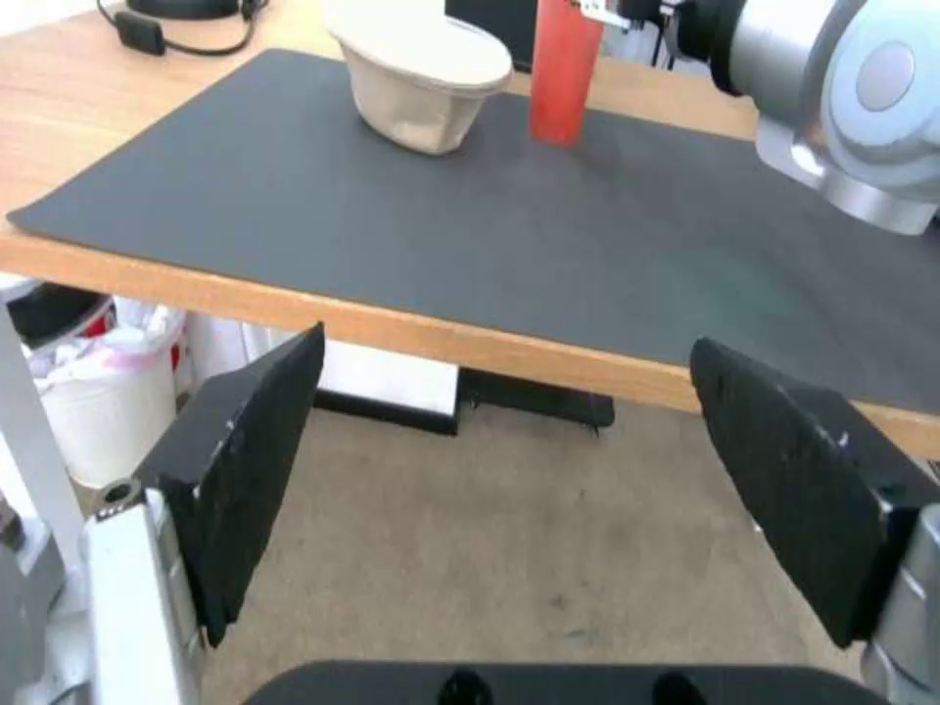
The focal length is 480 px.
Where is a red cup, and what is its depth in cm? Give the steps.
Position in the image: (566, 35)
Endpoints: (532, 69), (592, 74)
Size in the image = sqrt((592 - 532)**2 + (74 - 69)**2) = 60 px
Real size ~ 5.9 cm
Depth = focal length * real size / size in the image = 480 * 5.9 / 60 = 47.2 cm
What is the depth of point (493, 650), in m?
0.944
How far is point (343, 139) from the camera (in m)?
0.429
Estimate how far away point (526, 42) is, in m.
0.646
